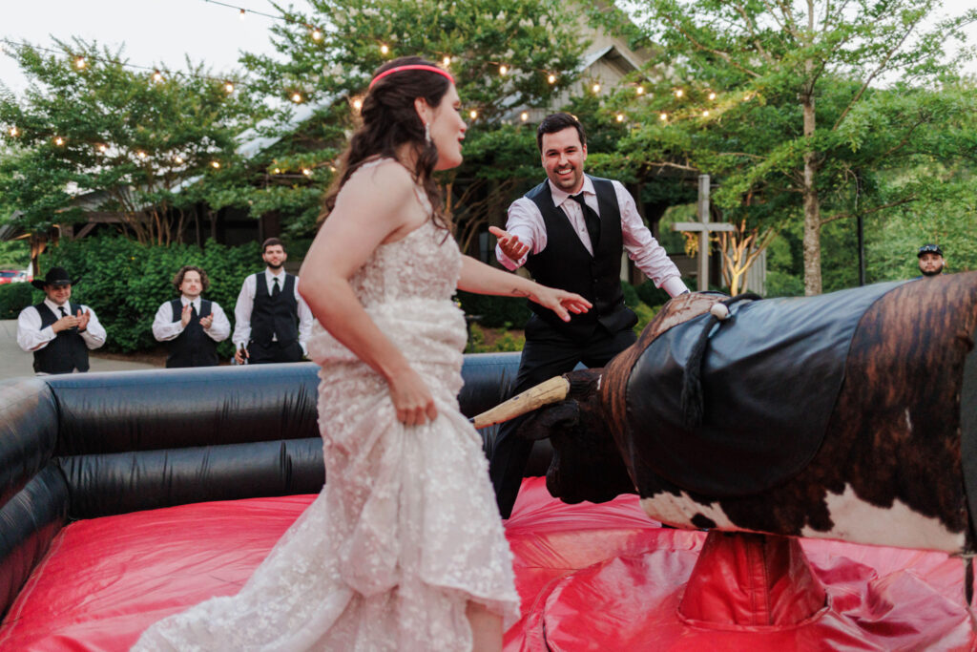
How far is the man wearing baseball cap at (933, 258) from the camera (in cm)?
632.8
